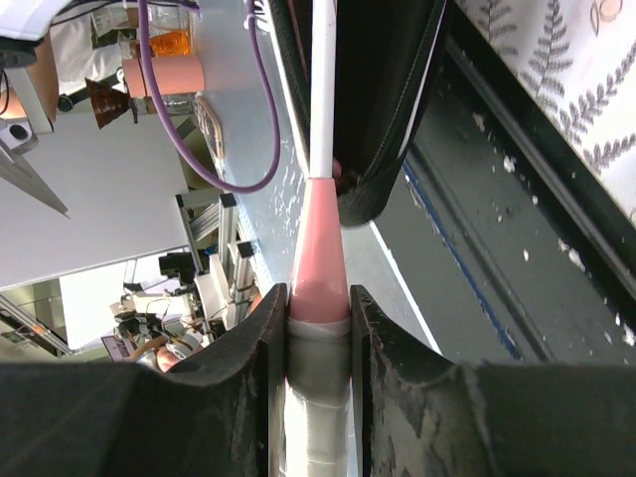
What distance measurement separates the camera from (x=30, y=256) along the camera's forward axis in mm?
1868

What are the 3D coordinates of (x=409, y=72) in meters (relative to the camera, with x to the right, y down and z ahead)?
(0.030, -0.059, 0.134)

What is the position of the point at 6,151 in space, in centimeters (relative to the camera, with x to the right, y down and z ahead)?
(-55.5, -16.0, 67.7)

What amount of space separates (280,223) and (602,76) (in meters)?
0.404

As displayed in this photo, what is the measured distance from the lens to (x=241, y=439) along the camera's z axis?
0.201 ft

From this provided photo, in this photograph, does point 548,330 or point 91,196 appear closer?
point 548,330

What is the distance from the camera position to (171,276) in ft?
6.842

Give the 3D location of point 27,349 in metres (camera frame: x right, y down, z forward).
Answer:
(-2.403, 0.870, 3.137)

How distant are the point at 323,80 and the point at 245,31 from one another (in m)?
0.399

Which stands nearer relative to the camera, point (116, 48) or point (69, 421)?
point (69, 421)

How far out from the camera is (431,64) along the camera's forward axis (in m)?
0.136

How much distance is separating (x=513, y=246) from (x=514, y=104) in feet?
0.217

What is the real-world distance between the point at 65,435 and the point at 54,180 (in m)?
2.491

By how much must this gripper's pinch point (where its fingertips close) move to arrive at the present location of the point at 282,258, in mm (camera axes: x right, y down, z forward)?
(-52, 3, 389)

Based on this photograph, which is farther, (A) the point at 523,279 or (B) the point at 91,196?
(B) the point at 91,196

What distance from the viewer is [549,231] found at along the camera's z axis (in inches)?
6.69

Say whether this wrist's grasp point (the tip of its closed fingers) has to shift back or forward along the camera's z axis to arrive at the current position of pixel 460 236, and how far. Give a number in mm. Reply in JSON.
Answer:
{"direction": "forward", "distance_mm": 70}

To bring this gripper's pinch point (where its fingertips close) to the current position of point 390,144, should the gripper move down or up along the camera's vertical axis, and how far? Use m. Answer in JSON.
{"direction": "up", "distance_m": 0.055}

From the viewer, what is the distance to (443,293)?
241 mm

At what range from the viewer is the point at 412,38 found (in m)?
0.131

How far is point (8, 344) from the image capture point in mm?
3073

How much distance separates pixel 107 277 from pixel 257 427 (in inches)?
130.83

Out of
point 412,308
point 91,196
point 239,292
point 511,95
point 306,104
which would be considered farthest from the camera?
point 91,196

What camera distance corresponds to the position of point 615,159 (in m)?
0.139

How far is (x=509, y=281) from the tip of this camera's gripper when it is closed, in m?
0.107

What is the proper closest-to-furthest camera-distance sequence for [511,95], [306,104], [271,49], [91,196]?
[306,104]
[511,95]
[271,49]
[91,196]

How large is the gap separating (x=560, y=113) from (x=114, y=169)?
245.3 cm
